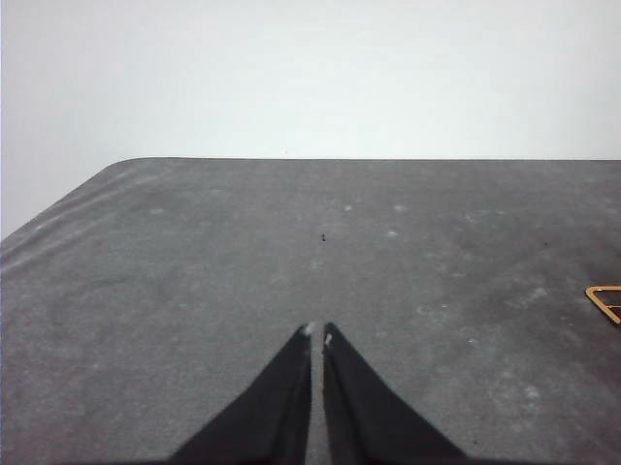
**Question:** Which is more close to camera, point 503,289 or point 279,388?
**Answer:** point 279,388

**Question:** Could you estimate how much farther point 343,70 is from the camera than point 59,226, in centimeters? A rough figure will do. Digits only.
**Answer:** 15

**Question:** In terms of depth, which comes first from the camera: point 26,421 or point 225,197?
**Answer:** point 26,421

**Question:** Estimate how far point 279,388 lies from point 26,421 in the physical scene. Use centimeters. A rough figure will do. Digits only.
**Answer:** 27

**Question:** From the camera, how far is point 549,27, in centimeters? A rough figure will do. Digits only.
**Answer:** 63

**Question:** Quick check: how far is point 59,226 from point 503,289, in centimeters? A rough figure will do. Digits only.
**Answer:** 49

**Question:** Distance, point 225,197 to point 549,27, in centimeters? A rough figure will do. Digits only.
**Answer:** 52

